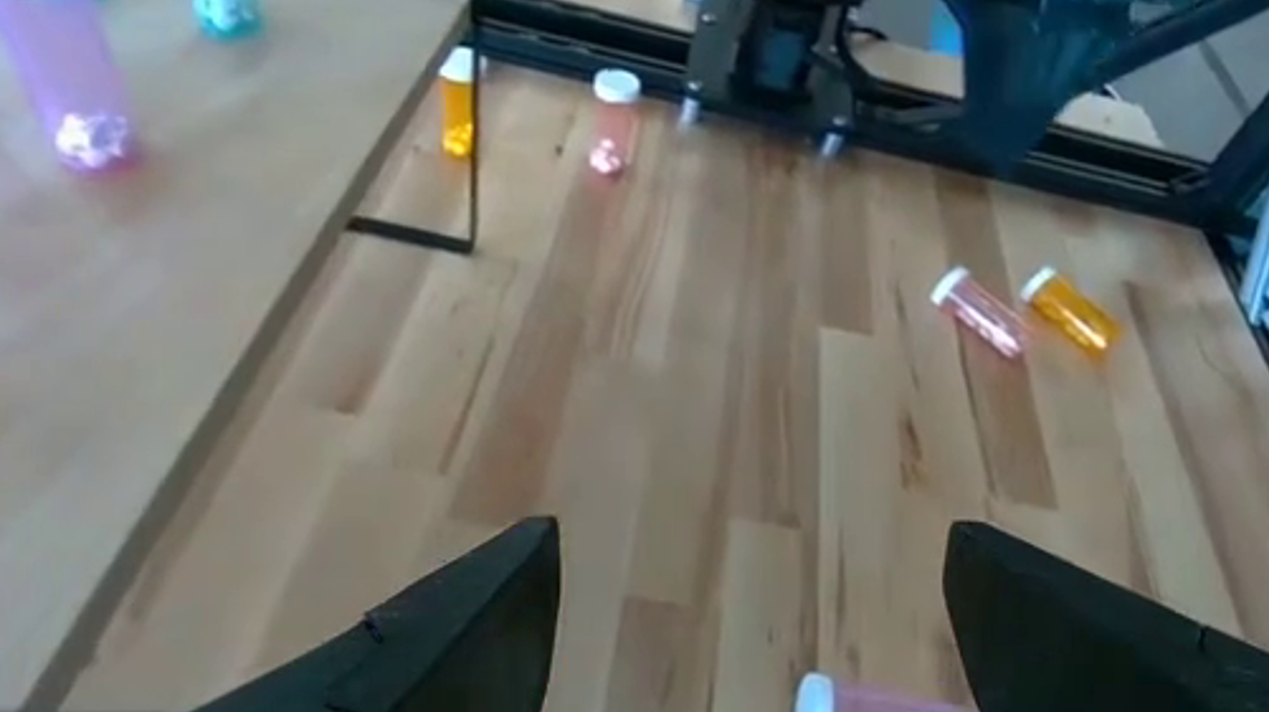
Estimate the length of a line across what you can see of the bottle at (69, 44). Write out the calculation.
Real size: about 2.4 cm
Edge pixels: (19, 71), (100, 28)
Apparent size = sqrt((100 - 19)^2 + (71 - 28)^2) = 92 px
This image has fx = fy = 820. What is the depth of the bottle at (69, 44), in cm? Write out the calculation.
Distance from the camera = focal length * real size / apparent size = 820 * 2.4 / 92 = 21.4 cm
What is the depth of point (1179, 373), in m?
0.520
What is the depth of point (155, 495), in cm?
18.6
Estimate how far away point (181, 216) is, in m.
0.239
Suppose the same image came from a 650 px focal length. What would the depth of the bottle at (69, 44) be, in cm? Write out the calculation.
Distance from the camera = focal length * real size / apparent size = 650 * 2.4 / 92 = 17.0 cm
